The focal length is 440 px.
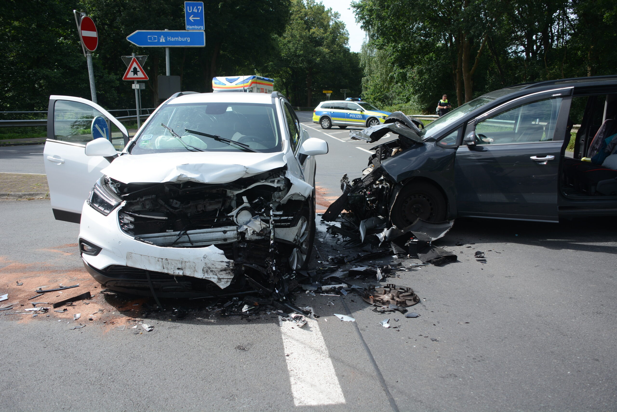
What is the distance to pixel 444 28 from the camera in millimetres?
24828

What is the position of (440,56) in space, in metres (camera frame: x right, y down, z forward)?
(9.21, -10.45, 30.55)

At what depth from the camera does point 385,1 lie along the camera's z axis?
2489 centimetres

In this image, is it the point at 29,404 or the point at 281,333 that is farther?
the point at 281,333

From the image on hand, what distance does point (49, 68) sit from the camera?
1023 inches

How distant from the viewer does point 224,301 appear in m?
3.92

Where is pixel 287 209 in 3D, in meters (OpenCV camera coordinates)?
(-0.20, 0.03, 4.16)

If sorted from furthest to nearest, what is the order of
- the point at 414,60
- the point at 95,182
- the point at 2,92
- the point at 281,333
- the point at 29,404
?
the point at 414,60
the point at 2,92
the point at 95,182
the point at 281,333
the point at 29,404

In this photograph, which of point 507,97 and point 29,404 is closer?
point 29,404

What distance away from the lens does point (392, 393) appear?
2.66 m

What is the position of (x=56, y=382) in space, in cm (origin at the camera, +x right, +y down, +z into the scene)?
(-160, 112, 278)

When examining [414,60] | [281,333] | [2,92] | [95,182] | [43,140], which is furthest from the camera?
[414,60]

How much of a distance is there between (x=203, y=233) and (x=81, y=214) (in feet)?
4.44

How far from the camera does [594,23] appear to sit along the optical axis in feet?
70.1

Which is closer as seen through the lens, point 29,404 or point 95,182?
point 29,404

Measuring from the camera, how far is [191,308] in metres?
3.85

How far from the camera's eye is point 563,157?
5.26 m

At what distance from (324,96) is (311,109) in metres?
10.4

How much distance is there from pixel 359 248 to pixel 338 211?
0.58 meters

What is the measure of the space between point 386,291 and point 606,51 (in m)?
23.9

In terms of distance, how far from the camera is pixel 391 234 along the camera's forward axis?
5.34 m

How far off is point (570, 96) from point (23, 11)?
29173 mm

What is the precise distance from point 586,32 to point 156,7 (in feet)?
90.9
